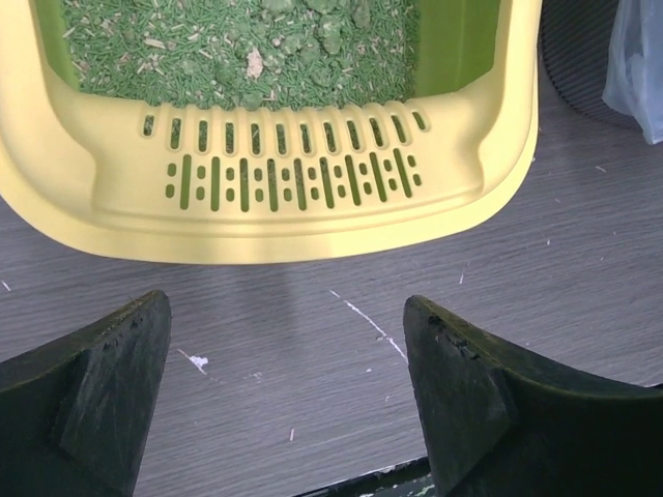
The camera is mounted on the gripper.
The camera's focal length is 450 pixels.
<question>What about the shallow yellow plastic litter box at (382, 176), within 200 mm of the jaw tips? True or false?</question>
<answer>true</answer>
